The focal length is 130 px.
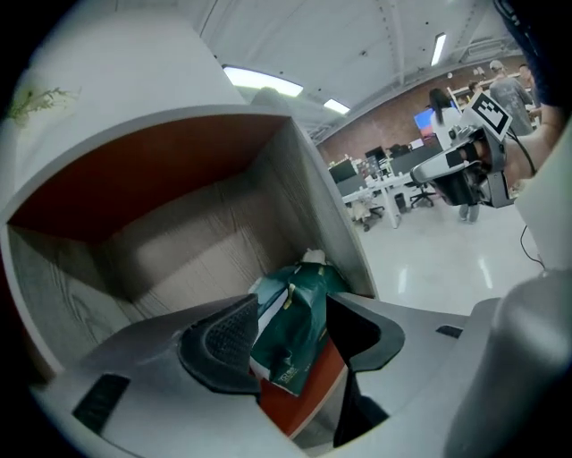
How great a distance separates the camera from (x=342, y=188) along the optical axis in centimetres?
217.4

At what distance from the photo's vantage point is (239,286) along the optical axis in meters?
0.18

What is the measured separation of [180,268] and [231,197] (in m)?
0.12

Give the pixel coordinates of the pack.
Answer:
[290,336]

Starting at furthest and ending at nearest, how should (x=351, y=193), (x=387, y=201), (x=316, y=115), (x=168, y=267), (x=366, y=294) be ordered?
(x=316, y=115) > (x=351, y=193) > (x=387, y=201) > (x=366, y=294) > (x=168, y=267)

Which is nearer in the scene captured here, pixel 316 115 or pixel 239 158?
pixel 239 158

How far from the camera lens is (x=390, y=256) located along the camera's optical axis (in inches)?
59.66

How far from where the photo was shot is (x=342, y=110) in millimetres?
2646

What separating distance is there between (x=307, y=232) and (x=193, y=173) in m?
0.17

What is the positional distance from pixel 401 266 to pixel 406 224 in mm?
921

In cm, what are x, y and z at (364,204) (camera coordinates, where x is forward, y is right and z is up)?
(244.2, 144.7, 46.5)

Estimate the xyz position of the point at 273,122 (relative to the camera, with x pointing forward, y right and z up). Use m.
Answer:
(0.118, -0.018, 0.110)

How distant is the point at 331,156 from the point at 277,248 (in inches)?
209.99

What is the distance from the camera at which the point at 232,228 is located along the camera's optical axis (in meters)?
0.19

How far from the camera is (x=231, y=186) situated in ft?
0.65

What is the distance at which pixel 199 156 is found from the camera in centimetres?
10.6

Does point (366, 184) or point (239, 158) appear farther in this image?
point (366, 184)

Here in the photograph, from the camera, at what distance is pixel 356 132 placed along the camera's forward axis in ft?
11.96
